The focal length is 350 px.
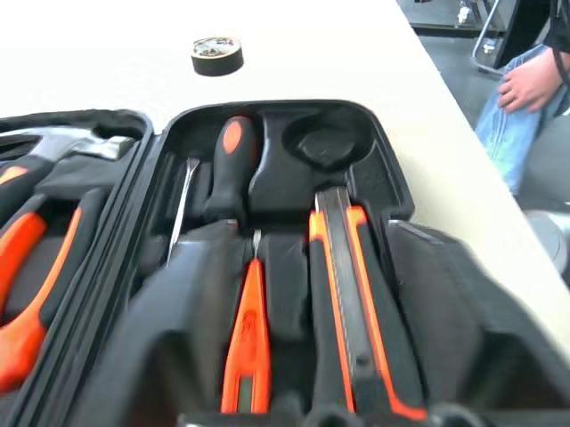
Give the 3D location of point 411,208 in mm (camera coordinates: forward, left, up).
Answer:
(172, -63, 3)

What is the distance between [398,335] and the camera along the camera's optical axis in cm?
13.4

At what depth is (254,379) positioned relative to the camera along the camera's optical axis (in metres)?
0.136

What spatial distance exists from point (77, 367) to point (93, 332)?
1.4 cm

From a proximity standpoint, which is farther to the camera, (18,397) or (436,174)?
(436,174)

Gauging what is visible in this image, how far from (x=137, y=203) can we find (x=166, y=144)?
5.2 cm

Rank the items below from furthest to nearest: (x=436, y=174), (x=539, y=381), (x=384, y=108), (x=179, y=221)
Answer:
(x=384, y=108), (x=436, y=174), (x=179, y=221), (x=539, y=381)

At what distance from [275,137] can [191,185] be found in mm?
61

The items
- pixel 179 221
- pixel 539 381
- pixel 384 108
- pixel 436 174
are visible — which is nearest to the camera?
pixel 539 381

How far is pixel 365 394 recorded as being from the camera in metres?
0.122

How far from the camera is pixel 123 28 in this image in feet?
1.412

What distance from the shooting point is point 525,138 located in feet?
2.959

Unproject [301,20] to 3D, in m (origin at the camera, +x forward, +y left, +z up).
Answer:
(0.403, -0.021, 0.224)

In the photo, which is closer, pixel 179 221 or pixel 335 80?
pixel 179 221

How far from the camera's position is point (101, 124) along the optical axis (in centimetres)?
25.0

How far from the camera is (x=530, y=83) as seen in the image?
0.808m

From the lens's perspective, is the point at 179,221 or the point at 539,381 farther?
the point at 179,221

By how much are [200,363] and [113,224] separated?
127mm

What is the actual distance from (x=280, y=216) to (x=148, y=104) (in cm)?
19.1

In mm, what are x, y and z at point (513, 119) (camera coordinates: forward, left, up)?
(886, -585, 244)

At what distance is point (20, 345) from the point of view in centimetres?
14.2

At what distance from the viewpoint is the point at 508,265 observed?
18.3cm

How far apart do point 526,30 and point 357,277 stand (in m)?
1.279
